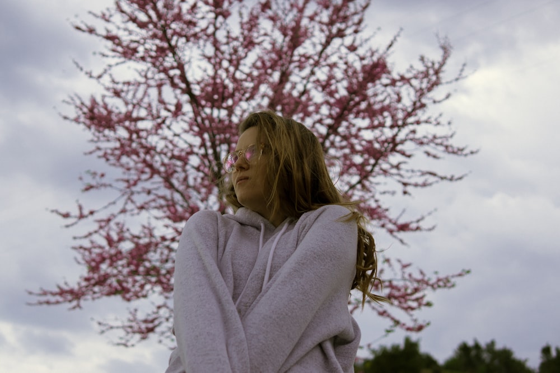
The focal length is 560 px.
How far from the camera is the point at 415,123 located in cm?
523

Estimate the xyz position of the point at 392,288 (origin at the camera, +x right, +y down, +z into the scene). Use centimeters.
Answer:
(110, 100, 545)

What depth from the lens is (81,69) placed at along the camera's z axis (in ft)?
17.3

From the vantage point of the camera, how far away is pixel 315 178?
1829 mm

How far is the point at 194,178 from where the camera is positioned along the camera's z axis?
17.2 ft

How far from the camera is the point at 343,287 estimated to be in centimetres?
158

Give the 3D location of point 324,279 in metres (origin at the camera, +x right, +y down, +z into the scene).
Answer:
(0.12, 0.25, 1.47)

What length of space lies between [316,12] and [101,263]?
3233 millimetres

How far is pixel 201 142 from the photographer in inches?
197

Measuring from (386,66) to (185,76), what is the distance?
186cm

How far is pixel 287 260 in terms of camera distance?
153 cm

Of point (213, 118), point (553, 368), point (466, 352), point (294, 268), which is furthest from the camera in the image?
point (553, 368)

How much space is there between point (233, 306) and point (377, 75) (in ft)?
13.5

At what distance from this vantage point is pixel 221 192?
2.37m

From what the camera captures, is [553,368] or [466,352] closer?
[466,352]

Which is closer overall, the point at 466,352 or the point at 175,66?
the point at 175,66

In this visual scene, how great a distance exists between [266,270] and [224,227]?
0.84 ft

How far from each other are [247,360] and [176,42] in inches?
163

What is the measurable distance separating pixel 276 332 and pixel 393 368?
736 centimetres

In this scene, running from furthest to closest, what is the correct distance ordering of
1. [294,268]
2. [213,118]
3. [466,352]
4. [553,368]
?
[553,368], [466,352], [213,118], [294,268]

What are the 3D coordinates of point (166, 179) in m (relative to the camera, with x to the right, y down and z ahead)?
(-1.04, -0.07, 5.12)

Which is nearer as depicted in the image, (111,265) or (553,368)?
(111,265)

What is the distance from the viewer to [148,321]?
17.5ft
